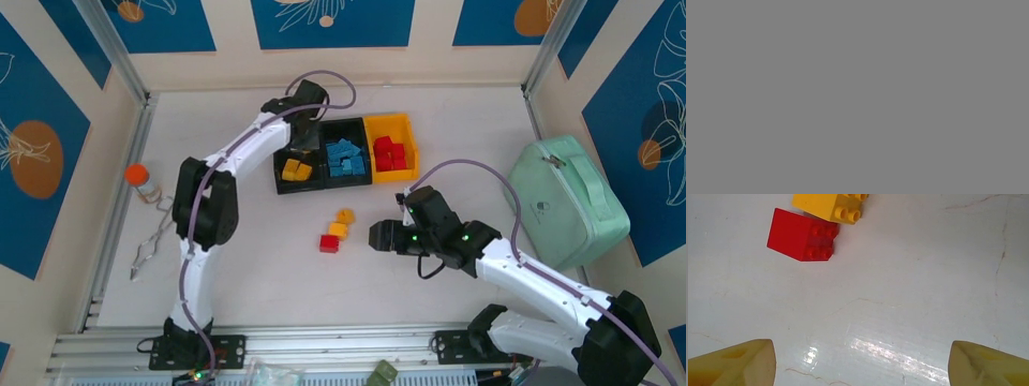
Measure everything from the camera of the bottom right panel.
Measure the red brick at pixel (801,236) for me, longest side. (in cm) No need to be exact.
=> Around 5 cm long.
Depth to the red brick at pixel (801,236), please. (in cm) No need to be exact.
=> Depth: 21 cm.
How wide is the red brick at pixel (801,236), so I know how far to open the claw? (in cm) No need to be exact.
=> Probably around 3 cm.
